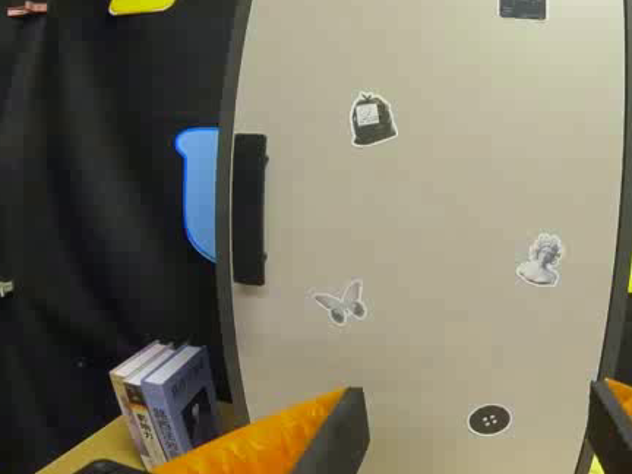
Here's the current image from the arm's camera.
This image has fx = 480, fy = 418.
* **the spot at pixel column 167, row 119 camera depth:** 40.4 inches
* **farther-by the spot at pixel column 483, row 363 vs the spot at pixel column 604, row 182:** 2.3 inches
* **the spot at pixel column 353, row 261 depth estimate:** 17.2 inches
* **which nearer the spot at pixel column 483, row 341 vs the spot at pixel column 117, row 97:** The spot at pixel column 483, row 341
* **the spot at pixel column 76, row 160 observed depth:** 42.1 inches
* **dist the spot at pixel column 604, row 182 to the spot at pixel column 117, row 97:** 41.6 inches
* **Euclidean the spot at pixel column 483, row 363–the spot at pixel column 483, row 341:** 1.1 inches
